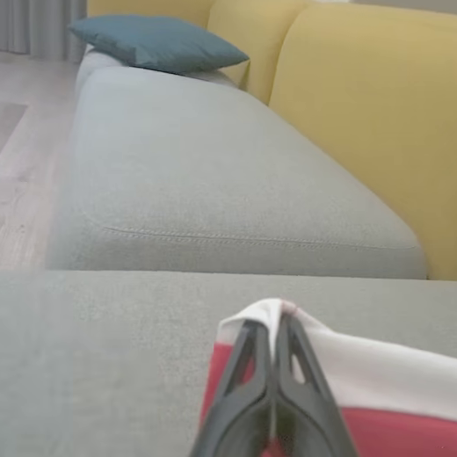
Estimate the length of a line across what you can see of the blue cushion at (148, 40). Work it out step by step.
Physical size ≈ 64.6 cm
Opposite edges: (69, 27), (248, 58)
Apparent size = sqrt((248 - 69)^2 + (58 - 27)^2) = 182 px
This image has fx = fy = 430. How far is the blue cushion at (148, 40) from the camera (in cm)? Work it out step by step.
Depth = focal length * physical size / apparent size = 430 * 64.6 / 182 = 152.6 cm
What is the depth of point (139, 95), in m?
0.995
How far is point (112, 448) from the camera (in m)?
0.221
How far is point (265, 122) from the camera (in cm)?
107.2
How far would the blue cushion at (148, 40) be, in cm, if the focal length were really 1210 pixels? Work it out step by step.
Depth = focal length * physical size / apparent size = 1210 * 64.6 / 182 = 429.5 cm
